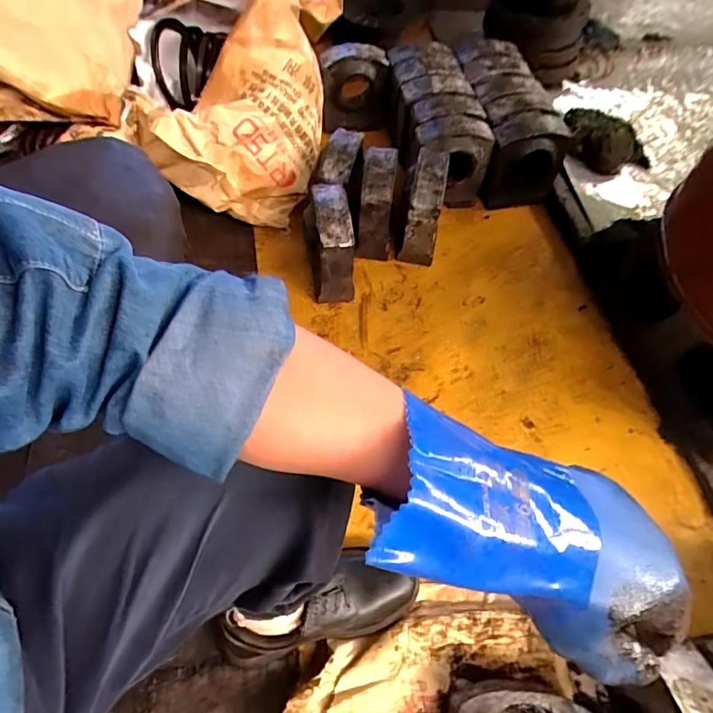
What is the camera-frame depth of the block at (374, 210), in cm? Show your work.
Edge pixels: (382, 147), (371, 259)
Actual span parallel to the image plane ~ 25.1 cm
Span in the image = sqrt((382 - 371)**2 + (259 - 147)**2) = 113 px
Focal length ~ 490 px
Depth = focal length * actual span / span in the image = 490 * 25.1 / 113 = 108.8 cm
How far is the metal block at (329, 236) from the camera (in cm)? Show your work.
Edge pixels: (323, 184), (337, 302)
Actual span parallel to the image plane ~ 25.0 cm
Span in the image = sqrt((337 - 323)**2 + (302 - 184)**2) = 119 px
Depth = focal length * actual span / span in the image = 490 * 25.0 / 119 = 102.9 cm
